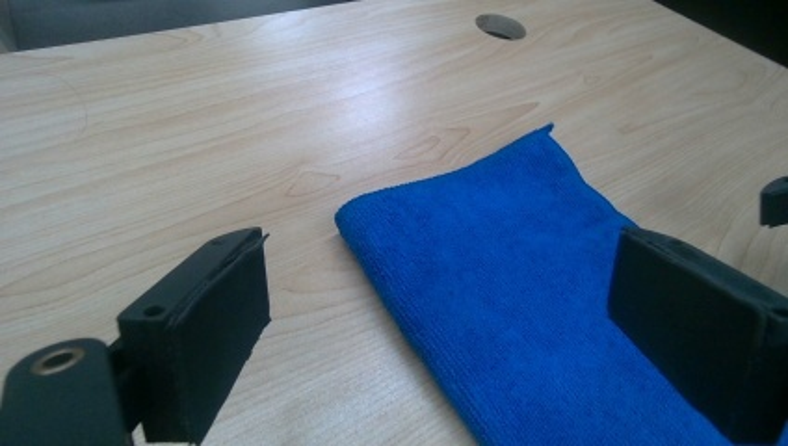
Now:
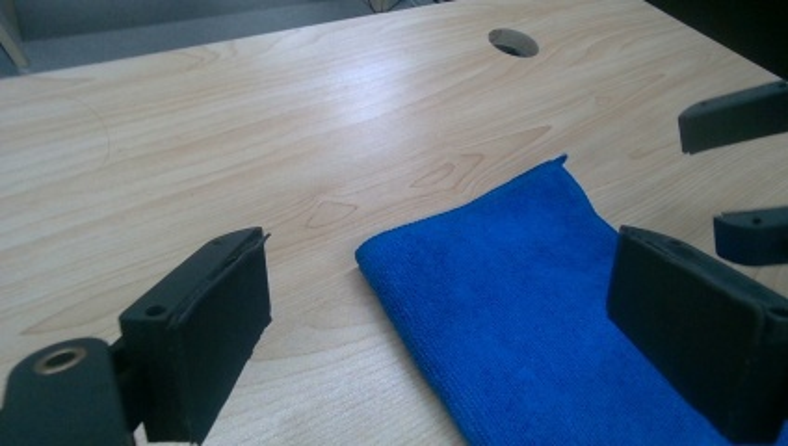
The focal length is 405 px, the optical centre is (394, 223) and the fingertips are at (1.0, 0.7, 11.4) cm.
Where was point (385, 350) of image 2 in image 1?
[367, 313]
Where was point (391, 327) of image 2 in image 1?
[371, 291]
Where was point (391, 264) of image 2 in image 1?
[371, 225]
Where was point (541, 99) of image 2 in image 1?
[529, 78]
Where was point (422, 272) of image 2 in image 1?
[403, 233]
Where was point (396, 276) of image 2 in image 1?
[377, 236]
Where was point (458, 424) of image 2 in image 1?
[440, 384]
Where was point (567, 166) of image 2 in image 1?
[554, 135]
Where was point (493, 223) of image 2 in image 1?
[478, 191]
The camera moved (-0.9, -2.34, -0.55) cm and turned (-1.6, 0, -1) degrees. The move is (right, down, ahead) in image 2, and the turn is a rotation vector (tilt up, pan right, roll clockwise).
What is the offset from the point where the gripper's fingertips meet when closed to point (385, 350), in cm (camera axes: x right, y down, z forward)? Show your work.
Match in image 1: (367, 313)
Lens distortion: small
Without the rotation = (367, 313) rotated by (1.6, 0, 1) degrees = (366, 301)
Parallax in y = 301 - 350 = -49 px
Pixels from centre = 301 - 223 = 78 px
Depth = (focal length · move down - pixels from centre · move ahead) / parallax = (405 · (-2.34) - 78 · (-0.55)) / (-49) = (-947.7 - (-42.9)) / (-49) = -904.8 / (-49) = 18.5 cm
Right of the camera = (x - centre x) · depth / focal length = (385 - 394) · 18.5 / 405 = -0.4 cm
Down from the camera = (y - centre y) · depth / focal length = (350 - 223) · 18.5 / 405 = 5.8 cm
From the fingertips = (right, down, depth) - fingertips = (-0.4, 5.8, 18.5) - (1.0, 0.7, 11.4) = (-1.4, 5.1, 7.1) cm
Would the fingertips close on that exact spot? no
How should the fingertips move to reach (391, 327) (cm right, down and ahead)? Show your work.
Match in image 1: (371, 291)
Lens distortion: small
Without the rotation = (371, 291) rotated by (1.6, 0, 1) degrees = (370, 279)
Parallax in y = 279 - 327 = -48 px
Pixels from centre = 279 - 223 = 56 px
Depth = (focal length · move down - pixels from centre · move ahead) / parallax = (405 · (-2.34) - 56 · (-0.55)) / (-48) = (-947.7 - (-30.8)) / (-48) = -916.9 / (-48) = 19.1 cm
Right of the camera = (x - centre x) · depth / focal length = (391 - 394) · 19.1 / 405 = -0.1 cm
Down from the camera = (y - centre y) · depth / focal length = (327 - 223) · 19.1 / 405 = 4.9 cm
From the fingertips = (right, down, depth) - fingertips = (-0.1, 4.9, 19.1) - (1.0, 0.7, 11.4) = (-1.1, 4.2, 7.7) cm
Would the fingertips close on that exact spot? no
